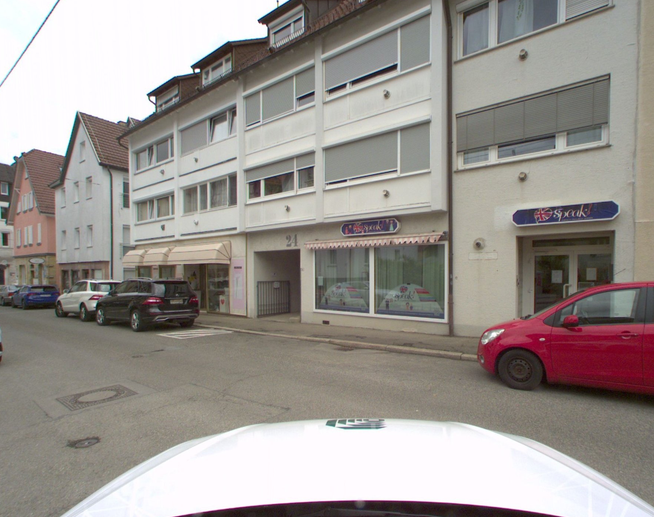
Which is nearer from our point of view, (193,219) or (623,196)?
(623,196)

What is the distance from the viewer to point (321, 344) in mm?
9453

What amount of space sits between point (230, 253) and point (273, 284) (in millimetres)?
2165

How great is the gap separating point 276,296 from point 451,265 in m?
8.24

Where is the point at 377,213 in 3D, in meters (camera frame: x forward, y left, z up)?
(10.42, -1.48, 1.28)

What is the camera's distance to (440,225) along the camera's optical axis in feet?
31.4

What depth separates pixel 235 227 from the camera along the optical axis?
1491cm

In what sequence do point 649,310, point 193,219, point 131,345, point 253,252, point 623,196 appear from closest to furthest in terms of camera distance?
point 649,310
point 623,196
point 131,345
point 253,252
point 193,219

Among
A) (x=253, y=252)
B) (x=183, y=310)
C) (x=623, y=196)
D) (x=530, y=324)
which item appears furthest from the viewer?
(x=253, y=252)

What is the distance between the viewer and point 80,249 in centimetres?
2646

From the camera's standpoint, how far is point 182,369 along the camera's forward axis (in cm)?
661

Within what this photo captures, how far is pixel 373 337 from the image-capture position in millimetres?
9580

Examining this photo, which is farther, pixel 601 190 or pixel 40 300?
pixel 40 300

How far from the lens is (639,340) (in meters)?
4.07

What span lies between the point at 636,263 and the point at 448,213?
409cm

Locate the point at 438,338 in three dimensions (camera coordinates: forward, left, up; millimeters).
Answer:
(9080, -2934, -2061)

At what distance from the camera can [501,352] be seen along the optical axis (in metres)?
5.28

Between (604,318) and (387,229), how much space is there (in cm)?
620

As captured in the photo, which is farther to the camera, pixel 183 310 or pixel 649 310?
pixel 183 310

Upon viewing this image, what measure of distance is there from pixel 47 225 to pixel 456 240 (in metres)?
35.3

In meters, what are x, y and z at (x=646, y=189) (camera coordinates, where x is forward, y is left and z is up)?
(6.80, -6.34, 1.36)

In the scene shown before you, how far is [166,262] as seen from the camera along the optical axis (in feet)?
58.4

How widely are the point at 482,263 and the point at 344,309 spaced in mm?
4660
